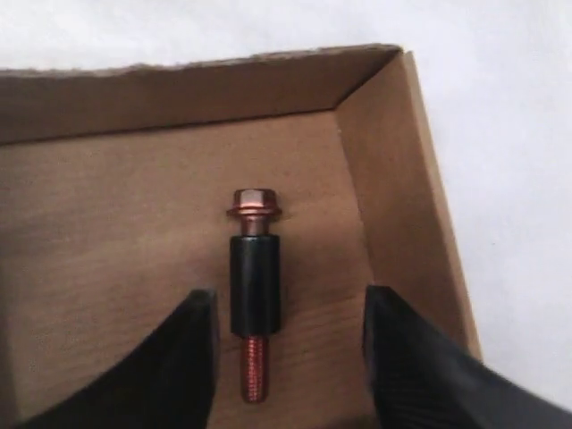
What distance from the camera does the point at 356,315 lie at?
0.183 metres

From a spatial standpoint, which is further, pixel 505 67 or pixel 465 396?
pixel 505 67

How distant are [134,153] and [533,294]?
0.188 metres

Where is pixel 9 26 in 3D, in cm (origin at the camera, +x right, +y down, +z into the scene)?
(-9.8, -6.0, 15.8)

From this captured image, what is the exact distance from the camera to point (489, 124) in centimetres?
21.2

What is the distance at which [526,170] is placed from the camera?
0.215 metres

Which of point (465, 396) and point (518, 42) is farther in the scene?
point (518, 42)

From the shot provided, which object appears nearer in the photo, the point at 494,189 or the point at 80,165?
the point at 80,165

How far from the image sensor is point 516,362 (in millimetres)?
201

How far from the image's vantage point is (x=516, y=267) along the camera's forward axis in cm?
20.7

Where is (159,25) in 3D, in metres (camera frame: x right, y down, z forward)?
(-0.049, -0.066, 0.172)

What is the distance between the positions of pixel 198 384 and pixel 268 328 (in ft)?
0.206

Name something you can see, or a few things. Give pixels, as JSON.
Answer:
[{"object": "cardboard box", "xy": [394, 179]}]

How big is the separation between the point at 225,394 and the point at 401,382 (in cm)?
9.4

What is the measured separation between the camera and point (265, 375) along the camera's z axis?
158 mm

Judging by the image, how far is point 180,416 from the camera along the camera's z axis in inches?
3.15

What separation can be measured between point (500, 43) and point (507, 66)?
0.47 inches

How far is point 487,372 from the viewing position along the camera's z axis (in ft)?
0.248
